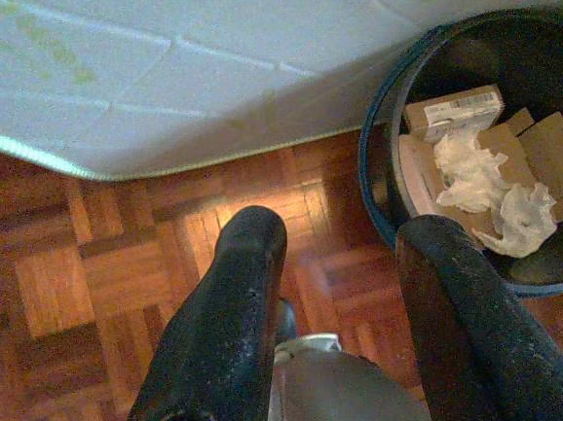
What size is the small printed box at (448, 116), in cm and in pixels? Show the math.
True size ≈ 12.2 cm
Edge pixels: (408, 126), (503, 103)
Size in pixels = √((503 - 408)² + (126 - 103)²) = 98 px
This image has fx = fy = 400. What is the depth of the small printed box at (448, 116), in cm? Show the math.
Depth = focal length × true size / size in pixels = 400 × 12.2 / 98 = 49.8 cm
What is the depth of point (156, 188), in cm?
61.9
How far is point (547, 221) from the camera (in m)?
0.455
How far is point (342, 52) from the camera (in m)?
0.372
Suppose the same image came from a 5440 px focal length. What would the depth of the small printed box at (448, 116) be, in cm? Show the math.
Depth = focal length × true size / size in pixels = 5440 × 12.2 / 98 = 677.2 cm
